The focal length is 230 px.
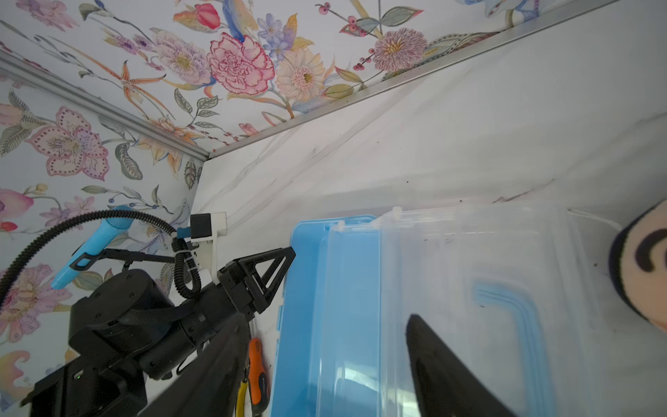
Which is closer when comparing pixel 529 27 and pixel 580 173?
pixel 580 173

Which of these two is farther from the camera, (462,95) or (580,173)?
(462,95)

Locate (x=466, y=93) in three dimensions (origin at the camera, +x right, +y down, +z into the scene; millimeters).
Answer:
(209, -143, 345)

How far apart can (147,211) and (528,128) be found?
36.06 inches

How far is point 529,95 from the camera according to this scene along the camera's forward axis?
11.64 inches

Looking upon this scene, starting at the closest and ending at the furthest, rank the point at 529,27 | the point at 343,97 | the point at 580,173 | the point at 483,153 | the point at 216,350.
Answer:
the point at 216,350
the point at 580,173
the point at 483,153
the point at 529,27
the point at 343,97

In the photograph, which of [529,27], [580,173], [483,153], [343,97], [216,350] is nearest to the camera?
[216,350]

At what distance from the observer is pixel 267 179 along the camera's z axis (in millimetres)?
572

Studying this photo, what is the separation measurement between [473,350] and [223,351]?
0.949ft

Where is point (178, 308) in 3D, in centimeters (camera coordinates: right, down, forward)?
(-15.4, 11.0, 24.6)

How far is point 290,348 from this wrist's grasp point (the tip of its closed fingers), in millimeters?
290

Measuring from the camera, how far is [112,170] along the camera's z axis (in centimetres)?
66.2

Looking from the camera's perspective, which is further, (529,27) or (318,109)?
(318,109)

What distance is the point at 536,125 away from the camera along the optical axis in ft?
0.93

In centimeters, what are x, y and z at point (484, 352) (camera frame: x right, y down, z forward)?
(17.2, 15.6, 25.0)

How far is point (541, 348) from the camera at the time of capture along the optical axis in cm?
22.7

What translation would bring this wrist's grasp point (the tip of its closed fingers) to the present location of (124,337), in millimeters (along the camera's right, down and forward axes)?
(-180, 69, 117)

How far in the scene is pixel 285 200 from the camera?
512mm

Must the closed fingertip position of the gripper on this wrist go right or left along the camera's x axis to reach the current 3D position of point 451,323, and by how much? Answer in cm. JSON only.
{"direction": "right", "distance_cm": 15.0}

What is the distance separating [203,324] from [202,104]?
528 millimetres

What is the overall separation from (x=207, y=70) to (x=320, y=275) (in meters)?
0.46

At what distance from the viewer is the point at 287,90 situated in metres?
0.53

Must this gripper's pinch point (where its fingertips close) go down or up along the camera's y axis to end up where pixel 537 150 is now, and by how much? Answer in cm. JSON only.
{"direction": "up", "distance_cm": 10.2}

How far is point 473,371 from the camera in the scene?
251 mm

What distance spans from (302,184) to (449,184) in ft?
0.92

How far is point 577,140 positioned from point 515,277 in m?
0.16

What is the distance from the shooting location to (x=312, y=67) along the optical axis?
45.9 cm
